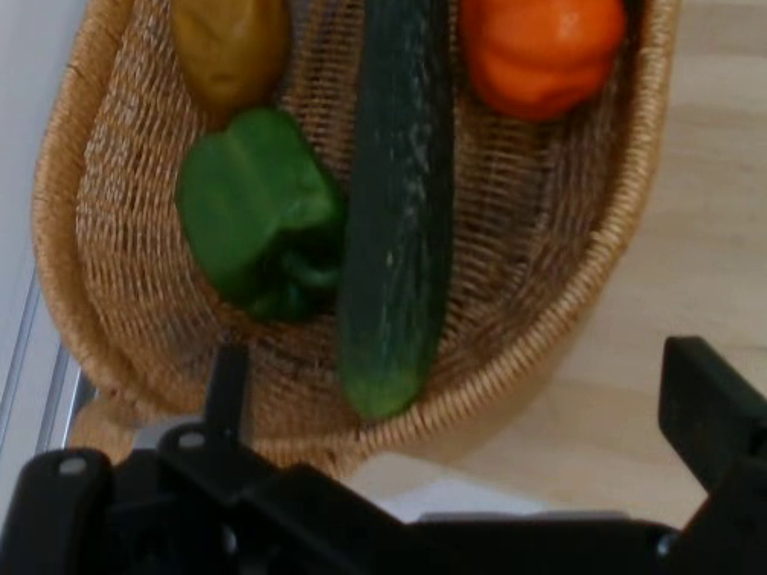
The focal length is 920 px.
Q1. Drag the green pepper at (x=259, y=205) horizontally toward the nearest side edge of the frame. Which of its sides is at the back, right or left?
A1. Right

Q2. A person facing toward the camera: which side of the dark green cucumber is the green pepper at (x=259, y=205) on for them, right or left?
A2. Right

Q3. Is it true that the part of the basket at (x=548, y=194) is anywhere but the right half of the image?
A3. No

